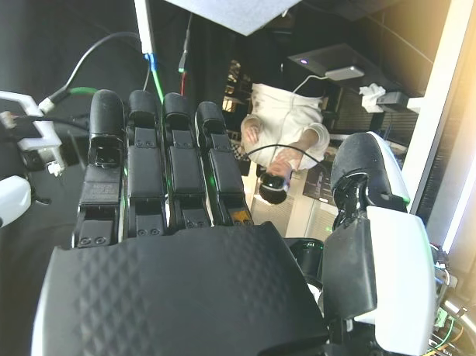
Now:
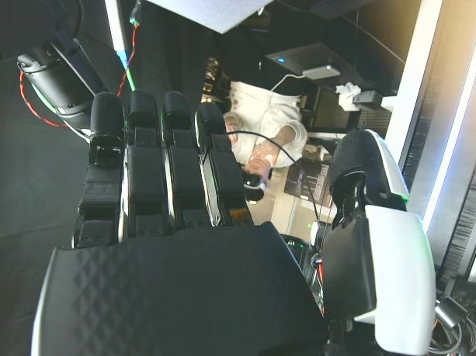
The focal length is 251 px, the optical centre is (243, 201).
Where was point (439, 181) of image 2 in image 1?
[468, 185]
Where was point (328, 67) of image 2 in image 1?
[352, 67]
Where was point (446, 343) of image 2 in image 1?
[472, 352]
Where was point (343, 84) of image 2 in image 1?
[367, 86]
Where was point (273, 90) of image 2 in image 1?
[295, 91]
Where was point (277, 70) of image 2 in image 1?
[299, 72]
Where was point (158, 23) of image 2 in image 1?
[183, 27]
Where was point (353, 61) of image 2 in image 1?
[378, 62]
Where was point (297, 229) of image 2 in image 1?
[316, 232]
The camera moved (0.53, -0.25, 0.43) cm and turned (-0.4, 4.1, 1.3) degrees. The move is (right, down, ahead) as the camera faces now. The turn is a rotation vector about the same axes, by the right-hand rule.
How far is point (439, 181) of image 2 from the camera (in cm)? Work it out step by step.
Match in image 1: (468, 185)
Lens distortion: too large to triangulate
Estimated depth ≈ 36.2 cm
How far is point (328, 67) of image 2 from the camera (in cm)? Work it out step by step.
Match in image 1: (352, 67)
Lens distortion: small
Corrected for the turn = (352, 67) rotated by (0.4, -4.1, -1.3) degrees = (329, 66)
Shift in x = 329 - 328 = 1 px, too small to triangulate
Estimated depth ≈ 80.4 cm
